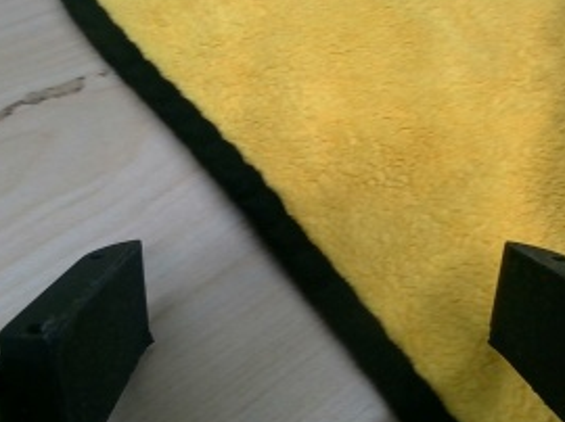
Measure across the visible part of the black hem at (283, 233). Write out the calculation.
Real size ≈ 1.0 cm
Opposite edges: (266, 247), (296, 224)
Size in the image = √((296 − 266)² + (247 − 224)²) = 38 px
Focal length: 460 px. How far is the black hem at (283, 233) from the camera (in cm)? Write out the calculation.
Depth = focal length × real size / size in the image = 460 × 1.0 / 38 = 12.1 cm
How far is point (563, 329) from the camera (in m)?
0.076
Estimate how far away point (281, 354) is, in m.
0.105
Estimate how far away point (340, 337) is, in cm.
10.8
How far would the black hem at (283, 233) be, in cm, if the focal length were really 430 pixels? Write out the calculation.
Depth = focal length × real size / size in the image = 430 × 1.0 / 38 = 11.3 cm
